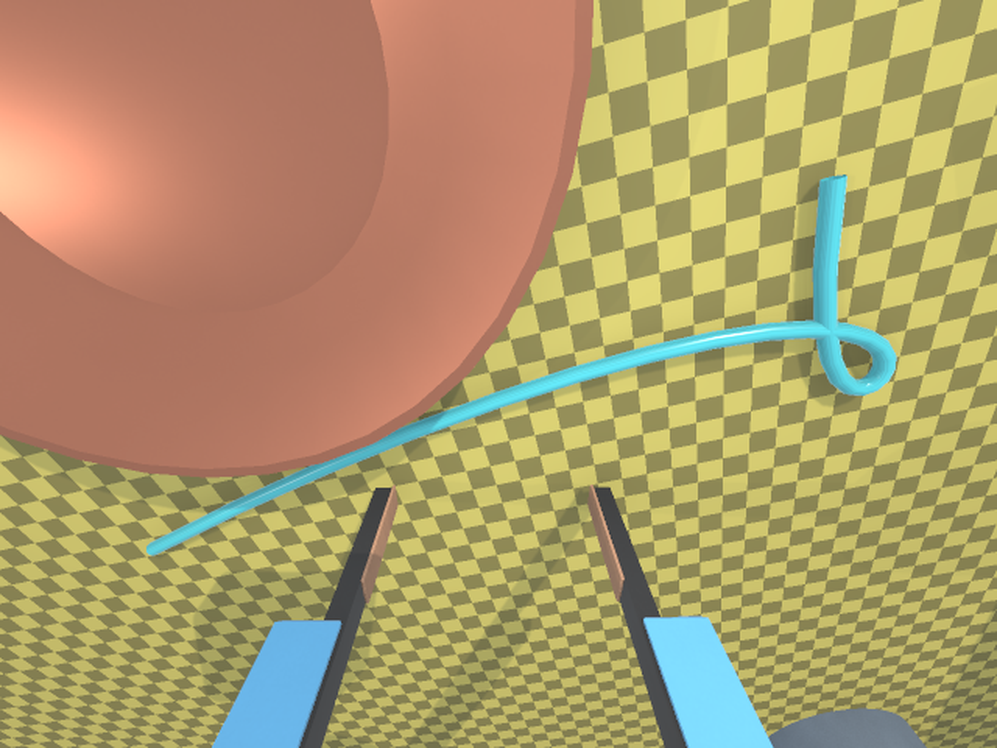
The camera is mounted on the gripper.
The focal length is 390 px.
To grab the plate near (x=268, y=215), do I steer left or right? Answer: left
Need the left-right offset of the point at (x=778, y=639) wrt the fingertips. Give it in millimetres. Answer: 138 right
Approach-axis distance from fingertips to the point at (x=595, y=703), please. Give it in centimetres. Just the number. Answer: 0.6
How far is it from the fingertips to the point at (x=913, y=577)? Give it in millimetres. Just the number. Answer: 191
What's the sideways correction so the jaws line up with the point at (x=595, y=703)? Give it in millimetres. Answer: 55 right
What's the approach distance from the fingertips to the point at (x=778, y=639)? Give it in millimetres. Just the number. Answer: 6
